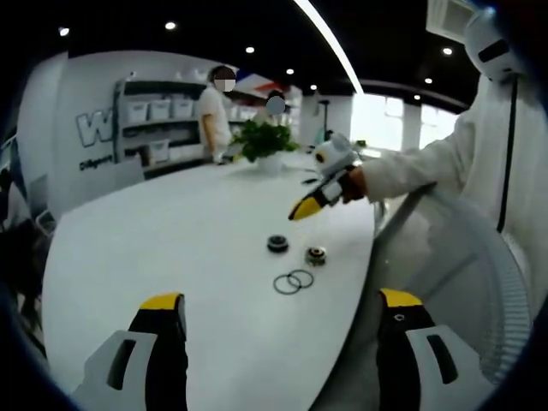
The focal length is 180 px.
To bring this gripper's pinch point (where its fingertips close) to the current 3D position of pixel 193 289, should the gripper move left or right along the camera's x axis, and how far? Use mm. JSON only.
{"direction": "left", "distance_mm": 137}

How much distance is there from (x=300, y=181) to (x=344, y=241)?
507 millimetres

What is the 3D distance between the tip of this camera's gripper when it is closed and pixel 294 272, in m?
0.196

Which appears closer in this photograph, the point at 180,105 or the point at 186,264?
the point at 186,264

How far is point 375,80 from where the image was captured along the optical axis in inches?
127.45

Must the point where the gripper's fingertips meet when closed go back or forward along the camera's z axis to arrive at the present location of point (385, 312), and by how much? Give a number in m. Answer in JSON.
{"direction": "back", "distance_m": 0.040}

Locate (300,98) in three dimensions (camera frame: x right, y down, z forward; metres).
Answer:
(0.676, -3.239, 4.545)

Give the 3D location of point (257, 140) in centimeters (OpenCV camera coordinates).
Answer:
(-10.6, -36.2, 90.5)

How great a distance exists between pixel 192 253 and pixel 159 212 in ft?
0.918

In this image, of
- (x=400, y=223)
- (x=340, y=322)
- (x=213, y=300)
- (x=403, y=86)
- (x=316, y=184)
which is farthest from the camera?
(x=403, y=86)

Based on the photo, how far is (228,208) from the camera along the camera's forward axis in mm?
547

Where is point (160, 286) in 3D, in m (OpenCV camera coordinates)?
(-0.197, 0.129, 0.241)

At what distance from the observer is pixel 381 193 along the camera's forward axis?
0.325 meters

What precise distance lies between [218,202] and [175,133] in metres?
2.564

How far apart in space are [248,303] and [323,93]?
6.115 metres

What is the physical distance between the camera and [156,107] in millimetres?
1549

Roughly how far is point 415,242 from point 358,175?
0.560 ft

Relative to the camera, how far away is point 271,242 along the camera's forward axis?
1.170 ft

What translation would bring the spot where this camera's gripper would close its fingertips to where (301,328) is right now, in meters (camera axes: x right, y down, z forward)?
(0.028, 0.096, 0.085)

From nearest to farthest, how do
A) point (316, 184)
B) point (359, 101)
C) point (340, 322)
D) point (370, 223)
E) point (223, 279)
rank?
point (340, 322), point (223, 279), point (370, 223), point (316, 184), point (359, 101)

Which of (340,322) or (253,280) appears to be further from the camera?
(253,280)

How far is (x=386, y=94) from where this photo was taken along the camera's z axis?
3828mm

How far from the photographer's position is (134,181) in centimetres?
92.1

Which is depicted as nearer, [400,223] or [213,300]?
[213,300]

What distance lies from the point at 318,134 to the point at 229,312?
2.352m

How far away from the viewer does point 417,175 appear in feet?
0.917

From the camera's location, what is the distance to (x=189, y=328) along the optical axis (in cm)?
18.3
